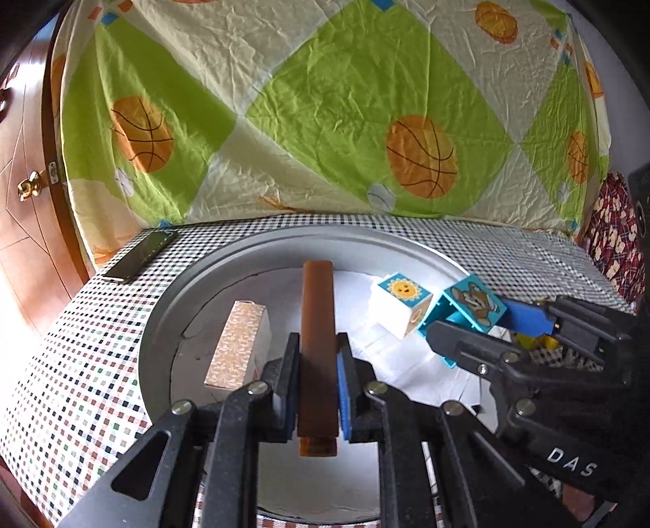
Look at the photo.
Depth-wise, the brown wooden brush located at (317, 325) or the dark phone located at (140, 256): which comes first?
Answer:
brown wooden brush
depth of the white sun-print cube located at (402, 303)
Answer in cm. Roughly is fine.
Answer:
17
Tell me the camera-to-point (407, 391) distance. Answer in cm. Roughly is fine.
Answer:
17
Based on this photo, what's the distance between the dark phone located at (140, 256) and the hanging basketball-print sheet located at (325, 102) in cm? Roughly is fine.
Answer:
39
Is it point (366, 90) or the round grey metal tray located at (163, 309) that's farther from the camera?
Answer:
point (366, 90)
